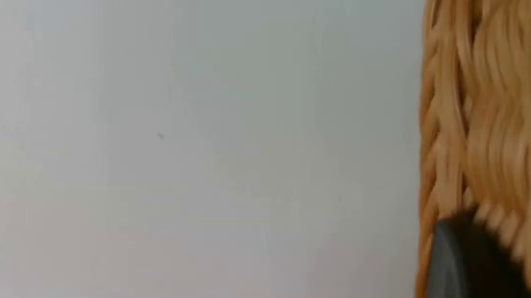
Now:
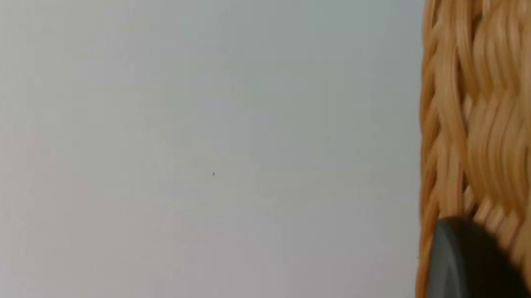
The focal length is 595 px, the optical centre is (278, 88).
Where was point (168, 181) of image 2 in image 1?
[125, 157]
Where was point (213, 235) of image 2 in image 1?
[196, 215]
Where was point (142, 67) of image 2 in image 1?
[63, 16]
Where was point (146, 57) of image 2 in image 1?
[66, 2]
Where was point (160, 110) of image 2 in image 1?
[98, 68]
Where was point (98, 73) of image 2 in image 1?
[4, 33]
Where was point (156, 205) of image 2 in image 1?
[113, 191]
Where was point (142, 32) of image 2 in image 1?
out of view
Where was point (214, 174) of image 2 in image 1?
[185, 138]
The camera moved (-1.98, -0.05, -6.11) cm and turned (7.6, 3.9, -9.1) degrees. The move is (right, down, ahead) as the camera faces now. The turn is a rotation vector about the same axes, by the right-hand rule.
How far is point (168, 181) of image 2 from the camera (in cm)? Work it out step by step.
Same point in image 1: (125, 157)
Lens distortion: small
With the camera's turn undone = (125, 157) rotated by (-7.6, -3.9, 9.1) degrees = (61, 211)
Shift in x = 61 − 168 = -107 px
Pixels from centre = 61 − 278 = -217 px
Depth = (focal length × move right − pixels from centre × move ahead) ÷ shift = (595 × (-1.98) − (-217) × (-6.11)) ÷ (-107) = (-1178.1 − 1325.87) ÷ (-107) = -2503.97 ÷ (-107) = 23.4 cm
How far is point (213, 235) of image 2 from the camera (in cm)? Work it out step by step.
Same point in image 1: (196, 215)
Lens distortion: small
With the camera's turn undone = (196, 215) rotated by (-7.6, -3.9, 9.1) degrees = (124, 284)
Shift in x = 124 − 213 = -89 px
Pixels from centre = 124 − 278 = -154 px
Depth = (focal length × move right − pixels from centre × move ahead) ÷ shift = (595 × (-1.98) − (-154) × (-6.11)) ÷ (-89) = (-1178.1 − 940.94) ÷ (-89) = -2119.04 ÷ (-89) = 23.8 cm
